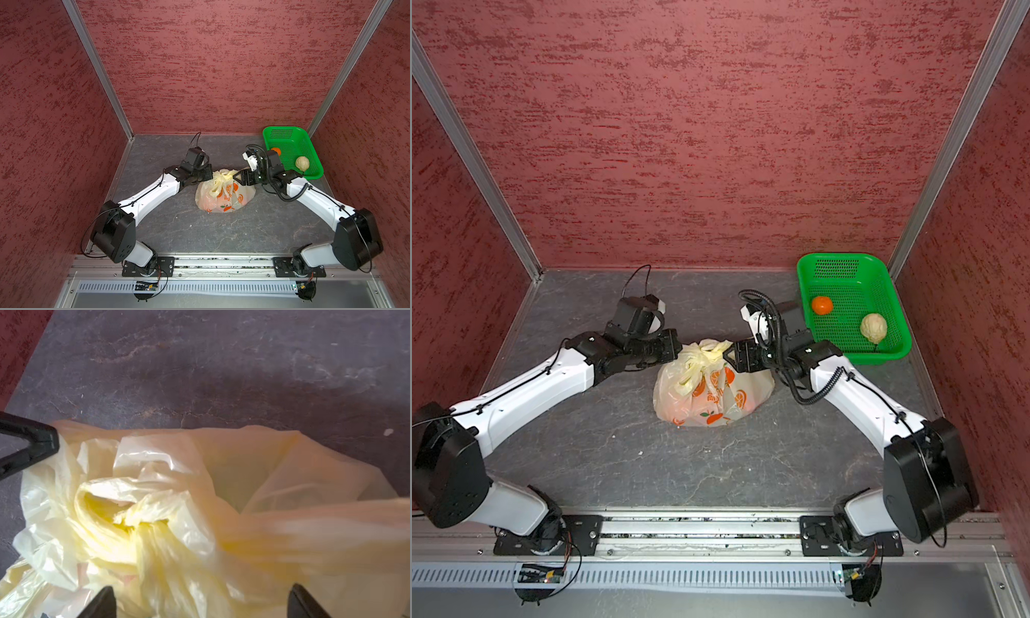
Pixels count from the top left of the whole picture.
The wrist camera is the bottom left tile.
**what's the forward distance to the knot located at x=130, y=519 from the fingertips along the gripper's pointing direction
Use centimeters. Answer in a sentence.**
The fingertips would draw even with the knot located at x=130, y=519 after a forward move of 4.2 centimeters.

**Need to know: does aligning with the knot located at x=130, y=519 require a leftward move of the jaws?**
yes

